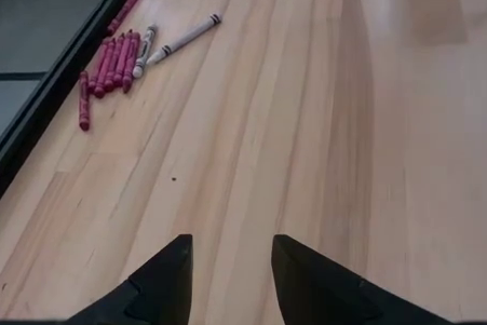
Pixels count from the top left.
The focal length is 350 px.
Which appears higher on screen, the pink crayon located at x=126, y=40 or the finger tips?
The pink crayon located at x=126, y=40.
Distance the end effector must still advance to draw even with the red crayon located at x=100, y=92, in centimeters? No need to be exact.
Around 24 cm.
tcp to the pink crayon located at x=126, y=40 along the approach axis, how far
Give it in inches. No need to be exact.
Around 12 in.
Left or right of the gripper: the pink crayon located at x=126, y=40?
Left.
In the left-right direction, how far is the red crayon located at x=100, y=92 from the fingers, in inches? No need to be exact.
4 in to the left.
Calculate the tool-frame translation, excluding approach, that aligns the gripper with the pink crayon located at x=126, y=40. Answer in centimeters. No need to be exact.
9 cm to the left, 8 cm up.
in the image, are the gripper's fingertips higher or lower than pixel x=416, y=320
Higher.
